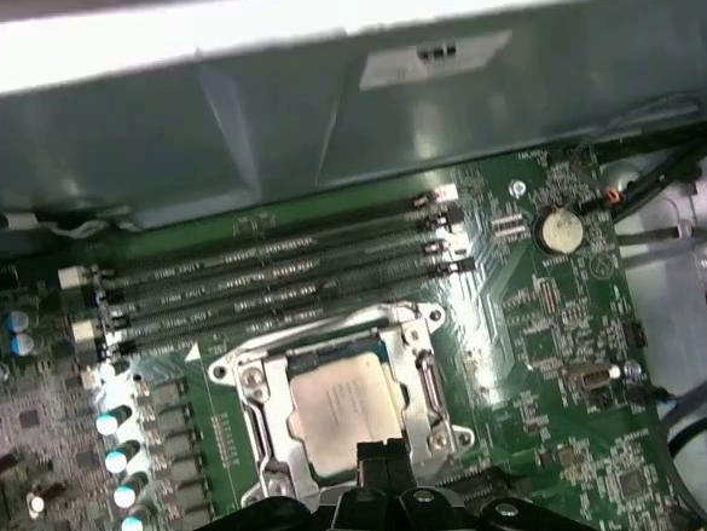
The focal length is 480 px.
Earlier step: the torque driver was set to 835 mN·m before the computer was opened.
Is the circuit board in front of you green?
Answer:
Yes, it is green.
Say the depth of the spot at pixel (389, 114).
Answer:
~5.1 inches
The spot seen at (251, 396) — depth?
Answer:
~7.7 inches
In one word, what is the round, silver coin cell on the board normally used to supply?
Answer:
Power
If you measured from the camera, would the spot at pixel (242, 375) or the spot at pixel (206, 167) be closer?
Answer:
The spot at pixel (206, 167)
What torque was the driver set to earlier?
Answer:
The driver was set to 835 mN·m.
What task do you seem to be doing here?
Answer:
I seem to be working on the processor in its socket on a computer's motherboard.
